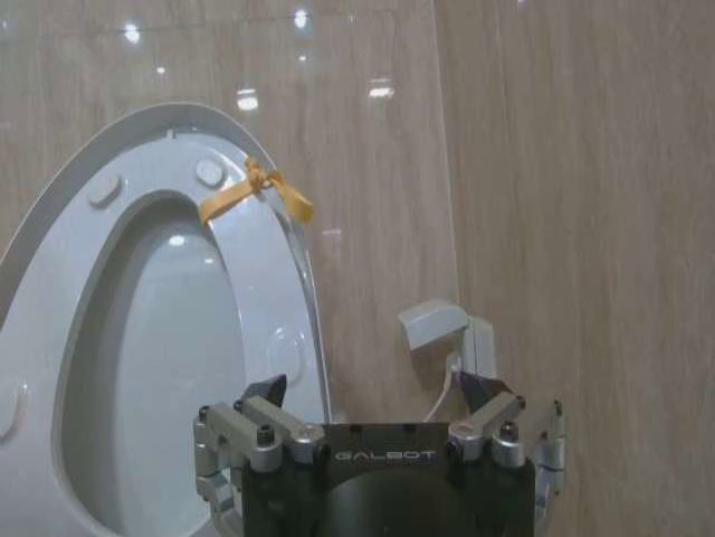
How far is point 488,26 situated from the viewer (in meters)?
0.638

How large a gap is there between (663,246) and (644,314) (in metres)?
0.058

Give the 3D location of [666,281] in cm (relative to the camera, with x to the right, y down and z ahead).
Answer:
(29.2, 0.5, 34.2)

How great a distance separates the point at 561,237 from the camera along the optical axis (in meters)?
0.490

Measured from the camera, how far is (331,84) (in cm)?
76.5

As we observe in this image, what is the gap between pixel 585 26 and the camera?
416 millimetres

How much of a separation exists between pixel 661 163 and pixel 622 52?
0.329ft

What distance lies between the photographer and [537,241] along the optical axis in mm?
547

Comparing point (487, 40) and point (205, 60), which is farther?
point (205, 60)

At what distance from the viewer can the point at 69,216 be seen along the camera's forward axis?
1.441 feet

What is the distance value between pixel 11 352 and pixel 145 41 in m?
0.542

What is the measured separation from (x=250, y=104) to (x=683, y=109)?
0.688 m

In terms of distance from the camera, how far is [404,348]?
73.8 centimetres

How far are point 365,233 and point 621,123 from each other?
1.513 ft

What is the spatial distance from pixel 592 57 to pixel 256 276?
42.9 centimetres

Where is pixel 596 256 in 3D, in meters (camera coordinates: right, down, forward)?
(0.282, -0.015, 0.430)

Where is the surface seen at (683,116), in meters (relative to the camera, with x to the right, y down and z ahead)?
(0.283, -0.103, 0.314)

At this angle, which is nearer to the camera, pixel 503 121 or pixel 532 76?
pixel 532 76

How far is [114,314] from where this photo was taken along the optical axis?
1.447 ft

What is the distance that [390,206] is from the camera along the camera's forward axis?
2.487ft

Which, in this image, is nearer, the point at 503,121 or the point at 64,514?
the point at 64,514

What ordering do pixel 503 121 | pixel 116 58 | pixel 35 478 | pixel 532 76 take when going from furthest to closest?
pixel 116 58, pixel 503 121, pixel 532 76, pixel 35 478

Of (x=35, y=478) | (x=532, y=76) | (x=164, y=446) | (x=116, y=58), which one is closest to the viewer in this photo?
(x=35, y=478)
